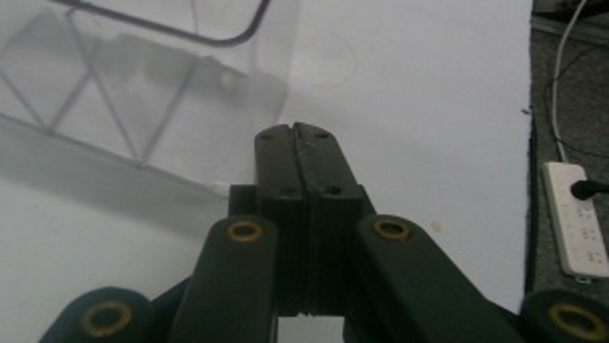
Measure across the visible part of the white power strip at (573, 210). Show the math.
Real size ≈ 21.9 cm
Endpoints: (564, 163), (588, 277)
Apparent size = sqrt((588 - 564)^2 + (277 - 163)^2) = 116 px
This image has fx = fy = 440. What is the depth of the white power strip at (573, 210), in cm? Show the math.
Depth = focal length * real size / apparent size = 440 * 21.9 / 116 = 83.1 cm
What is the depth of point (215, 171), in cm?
16.5
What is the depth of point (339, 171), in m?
0.088
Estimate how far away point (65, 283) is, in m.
0.150
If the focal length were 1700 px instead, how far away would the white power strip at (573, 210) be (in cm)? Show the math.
Depth = focal length * real size / apparent size = 1700 * 21.9 / 116 = 320.9 cm
